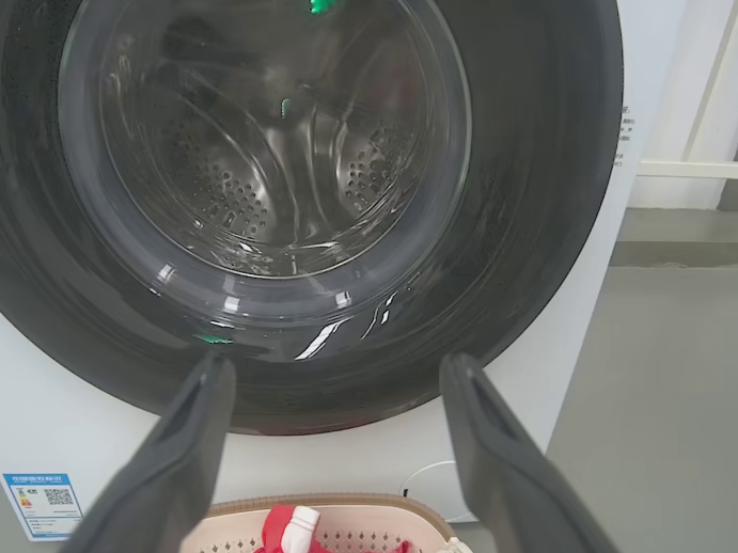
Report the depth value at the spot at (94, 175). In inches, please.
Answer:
16.0 in.
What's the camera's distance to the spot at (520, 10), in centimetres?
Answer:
33.4 cm.
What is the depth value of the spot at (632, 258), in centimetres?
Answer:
138.9 cm.
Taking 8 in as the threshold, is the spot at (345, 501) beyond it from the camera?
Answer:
Yes.
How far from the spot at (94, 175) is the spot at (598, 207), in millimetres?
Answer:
384 mm.
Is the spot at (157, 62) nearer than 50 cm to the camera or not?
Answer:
Yes.
